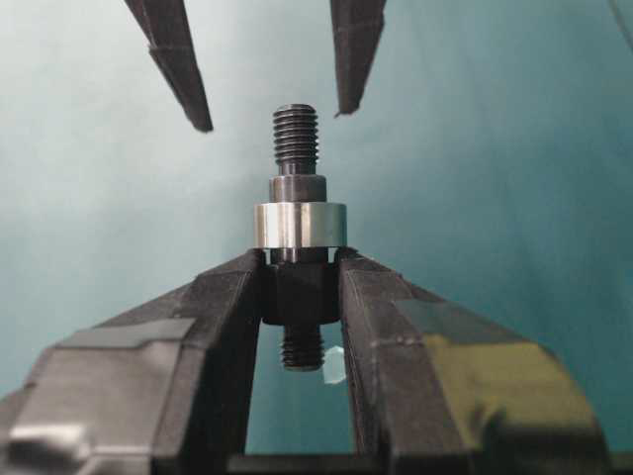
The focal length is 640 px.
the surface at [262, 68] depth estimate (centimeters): 30.2
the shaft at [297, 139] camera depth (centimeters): 15.6
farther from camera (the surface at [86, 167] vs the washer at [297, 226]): surface at [86, 167]
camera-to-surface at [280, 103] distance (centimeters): 29.0
